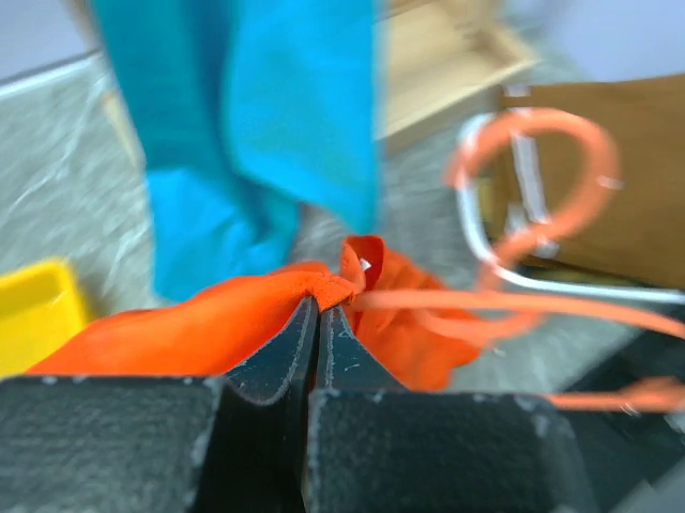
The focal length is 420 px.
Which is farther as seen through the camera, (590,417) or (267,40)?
(590,417)

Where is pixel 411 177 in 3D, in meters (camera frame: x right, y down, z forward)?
(0.098, -0.113, 0.582)

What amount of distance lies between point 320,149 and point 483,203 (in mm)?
320

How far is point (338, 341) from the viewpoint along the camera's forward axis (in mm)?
101

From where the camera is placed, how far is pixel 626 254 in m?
0.464

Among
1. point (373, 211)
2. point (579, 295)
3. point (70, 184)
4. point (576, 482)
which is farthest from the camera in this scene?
point (70, 184)

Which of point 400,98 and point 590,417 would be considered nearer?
point 590,417

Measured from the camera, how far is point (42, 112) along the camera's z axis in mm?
571

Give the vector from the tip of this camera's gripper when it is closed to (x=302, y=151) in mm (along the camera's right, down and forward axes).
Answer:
(-16, -80, 92)

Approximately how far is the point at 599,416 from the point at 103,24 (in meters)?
0.616

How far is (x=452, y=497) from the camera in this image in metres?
0.028

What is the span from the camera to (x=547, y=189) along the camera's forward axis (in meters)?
0.475

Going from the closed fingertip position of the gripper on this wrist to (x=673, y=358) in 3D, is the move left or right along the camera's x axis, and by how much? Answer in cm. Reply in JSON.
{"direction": "right", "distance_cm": 17.8}

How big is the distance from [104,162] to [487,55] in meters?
0.598

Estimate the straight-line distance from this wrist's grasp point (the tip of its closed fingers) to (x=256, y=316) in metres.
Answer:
0.031

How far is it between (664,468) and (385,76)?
62.0 cm

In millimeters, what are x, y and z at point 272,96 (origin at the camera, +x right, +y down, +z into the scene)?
(-36, -86, 221)

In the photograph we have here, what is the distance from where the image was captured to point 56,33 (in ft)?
1.921

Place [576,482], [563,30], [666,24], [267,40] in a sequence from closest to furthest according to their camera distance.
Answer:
[576,482]
[267,40]
[666,24]
[563,30]

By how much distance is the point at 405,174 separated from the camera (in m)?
0.584

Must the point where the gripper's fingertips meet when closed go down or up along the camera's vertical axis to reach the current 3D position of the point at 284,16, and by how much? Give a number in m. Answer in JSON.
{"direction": "up", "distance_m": 0.122}

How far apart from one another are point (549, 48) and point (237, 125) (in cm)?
67.8

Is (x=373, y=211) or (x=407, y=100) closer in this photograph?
(x=373, y=211)

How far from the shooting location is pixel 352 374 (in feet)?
0.268

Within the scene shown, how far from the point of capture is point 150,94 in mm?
354

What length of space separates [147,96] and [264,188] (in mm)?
135

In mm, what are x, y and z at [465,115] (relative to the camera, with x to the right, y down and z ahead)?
(187, -216, 629)
